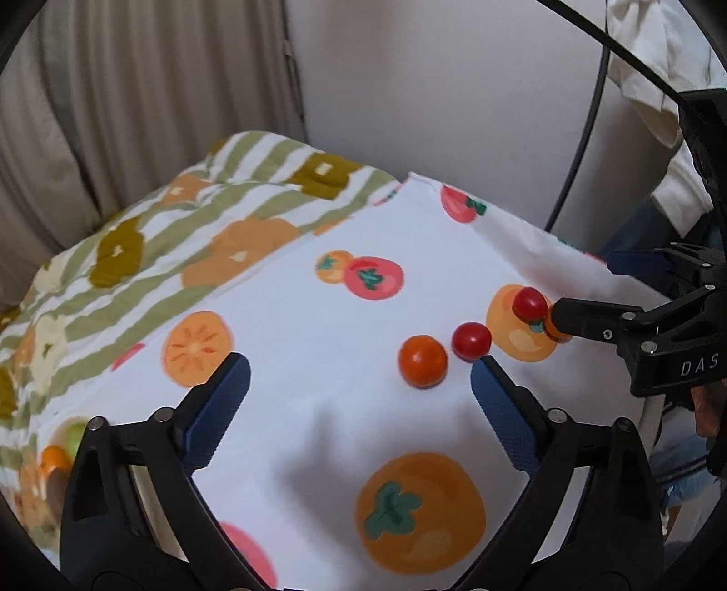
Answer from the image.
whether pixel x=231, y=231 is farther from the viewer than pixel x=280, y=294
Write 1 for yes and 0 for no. 1
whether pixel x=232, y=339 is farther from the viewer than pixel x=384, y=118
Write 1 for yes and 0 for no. 0
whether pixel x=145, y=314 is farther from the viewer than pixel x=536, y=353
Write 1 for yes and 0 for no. 1
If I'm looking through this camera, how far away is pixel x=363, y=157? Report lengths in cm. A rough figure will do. about 108 centimeters
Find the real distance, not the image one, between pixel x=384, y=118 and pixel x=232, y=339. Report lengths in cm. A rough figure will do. about 92 centimeters
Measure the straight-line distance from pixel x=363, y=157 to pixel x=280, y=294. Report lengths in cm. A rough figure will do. about 96 centimeters
